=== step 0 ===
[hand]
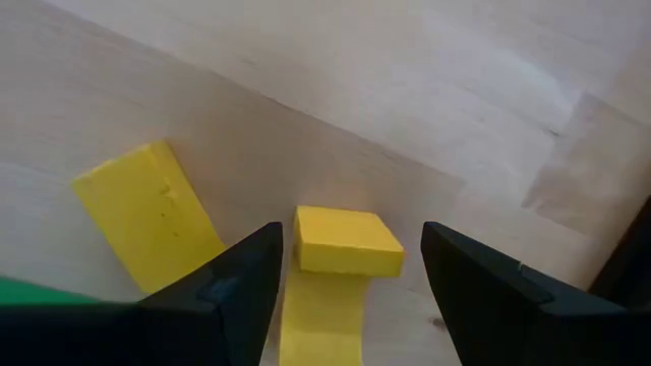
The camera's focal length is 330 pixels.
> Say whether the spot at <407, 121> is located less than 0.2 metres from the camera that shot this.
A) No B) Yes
B) Yes
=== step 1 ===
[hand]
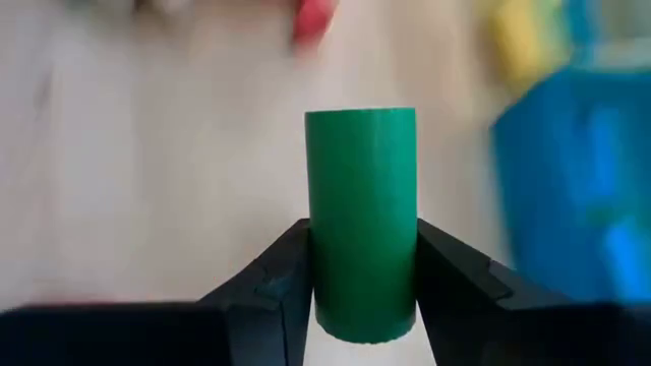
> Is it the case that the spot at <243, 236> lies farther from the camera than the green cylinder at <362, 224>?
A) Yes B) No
A) Yes
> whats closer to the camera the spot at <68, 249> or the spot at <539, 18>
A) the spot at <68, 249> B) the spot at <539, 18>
A) the spot at <68, 249>
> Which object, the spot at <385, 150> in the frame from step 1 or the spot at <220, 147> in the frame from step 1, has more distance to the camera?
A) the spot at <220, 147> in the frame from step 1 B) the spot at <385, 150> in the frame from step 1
A) the spot at <220, 147> in the frame from step 1
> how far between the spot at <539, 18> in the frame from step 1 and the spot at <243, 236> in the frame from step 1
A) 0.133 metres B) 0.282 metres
B) 0.282 metres
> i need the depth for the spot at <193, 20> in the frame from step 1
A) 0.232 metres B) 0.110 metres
A) 0.232 metres
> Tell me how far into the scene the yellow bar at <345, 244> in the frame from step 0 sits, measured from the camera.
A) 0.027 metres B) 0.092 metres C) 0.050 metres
B) 0.092 metres
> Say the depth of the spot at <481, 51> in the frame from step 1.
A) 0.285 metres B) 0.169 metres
A) 0.285 metres
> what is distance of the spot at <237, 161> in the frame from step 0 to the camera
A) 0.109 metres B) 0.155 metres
A) 0.109 metres
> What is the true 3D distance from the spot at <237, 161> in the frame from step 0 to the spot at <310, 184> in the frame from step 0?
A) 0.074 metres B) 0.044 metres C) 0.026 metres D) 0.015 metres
C) 0.026 metres
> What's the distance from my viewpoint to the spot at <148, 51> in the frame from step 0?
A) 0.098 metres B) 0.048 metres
A) 0.098 metres
